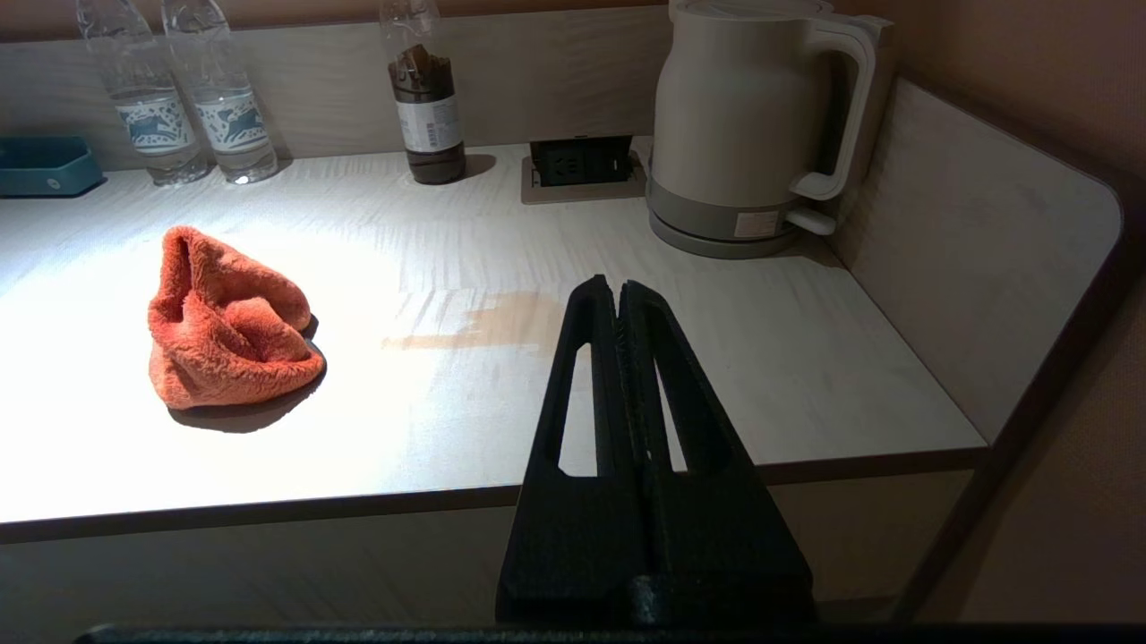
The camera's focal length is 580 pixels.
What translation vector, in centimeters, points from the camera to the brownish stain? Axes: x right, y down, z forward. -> (-4.2, -0.3, 44.6)
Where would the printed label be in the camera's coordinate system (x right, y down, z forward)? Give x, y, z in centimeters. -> (-15.1, -20.7, 60.9)
